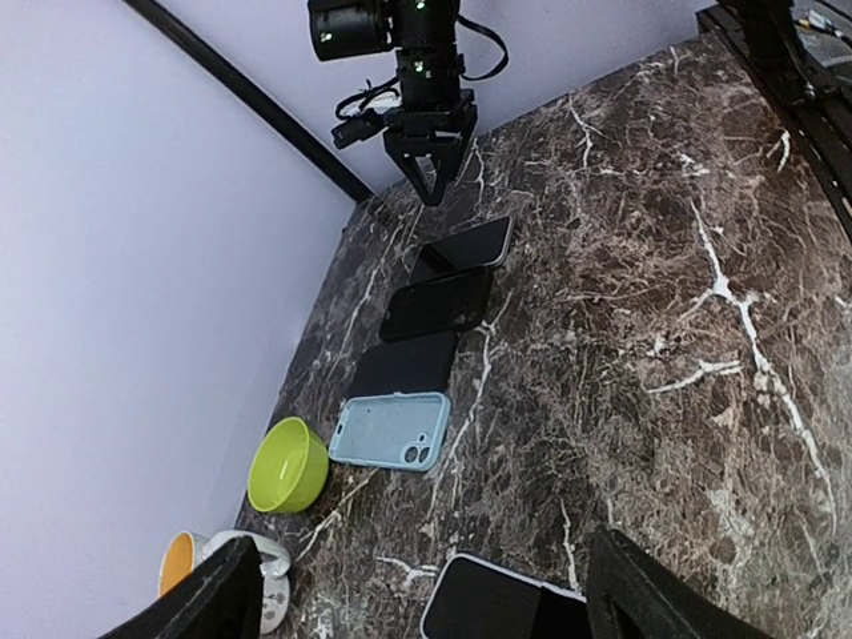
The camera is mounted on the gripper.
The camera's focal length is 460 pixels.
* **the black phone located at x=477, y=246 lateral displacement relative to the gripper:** 66 millimetres to the right
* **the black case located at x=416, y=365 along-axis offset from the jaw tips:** 349 millimetres
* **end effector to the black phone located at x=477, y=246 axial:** 442 millimetres
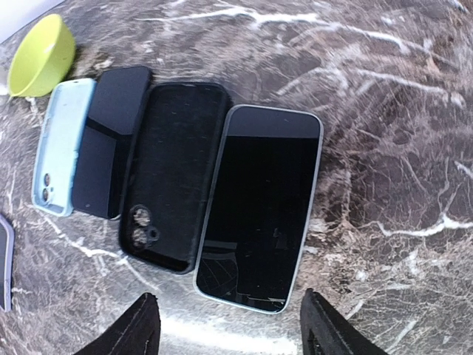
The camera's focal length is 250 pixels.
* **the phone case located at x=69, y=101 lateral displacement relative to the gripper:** 186 millimetres to the left
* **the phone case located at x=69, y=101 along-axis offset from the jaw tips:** 195 millimetres
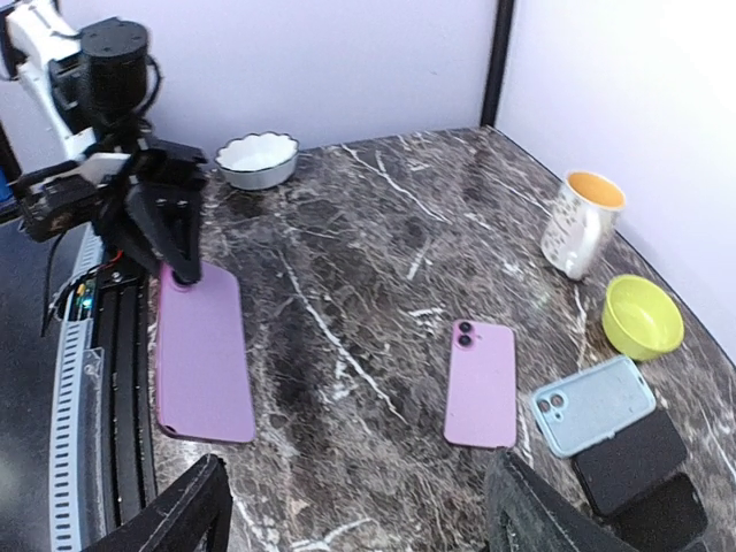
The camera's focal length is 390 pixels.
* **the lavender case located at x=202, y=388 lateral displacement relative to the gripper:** 96 millimetres to the left
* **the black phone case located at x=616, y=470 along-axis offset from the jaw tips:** 121 millimetres
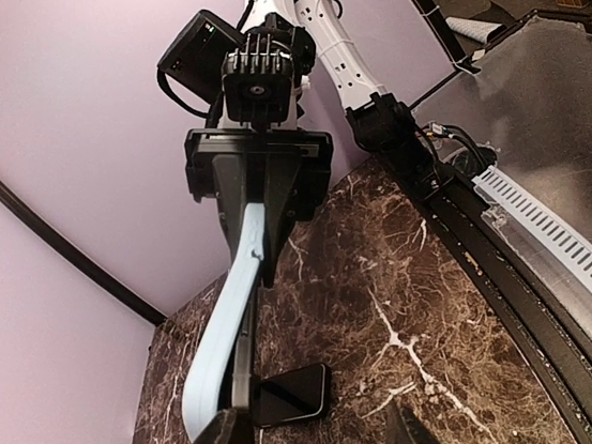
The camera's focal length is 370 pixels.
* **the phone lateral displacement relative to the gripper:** 18 millimetres to the left
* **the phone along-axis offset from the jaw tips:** 249 millimetres
